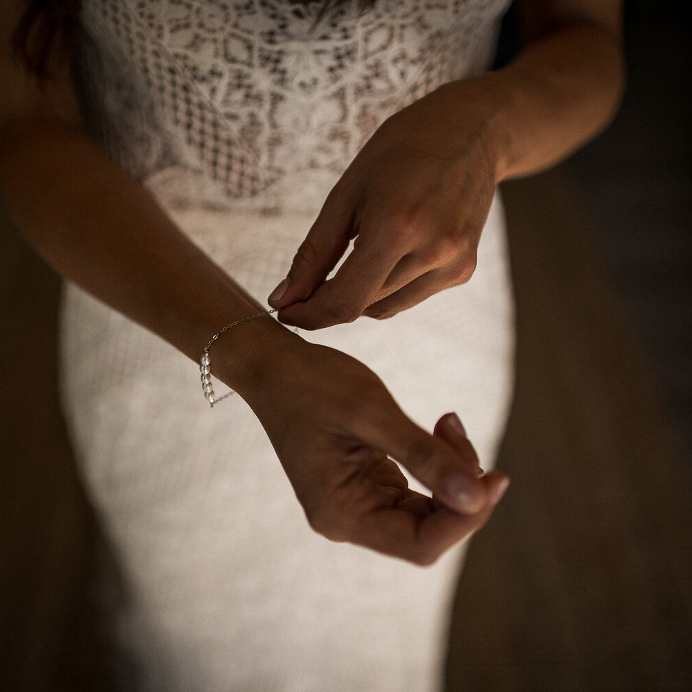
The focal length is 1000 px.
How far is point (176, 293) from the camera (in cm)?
65.4
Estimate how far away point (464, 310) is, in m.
0.860
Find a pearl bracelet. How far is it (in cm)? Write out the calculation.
Location: (207, 360)
Opposite edges: (203, 395), (251, 315)
Size in the image = sqrt((251 - 203)^2 + (395 - 315)^2) = 93 px
True size: about 5.8 cm
Depth = focal length * true size / size in the image = 1000 * 5.8 / 93 = 62.4 cm
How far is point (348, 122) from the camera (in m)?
0.767
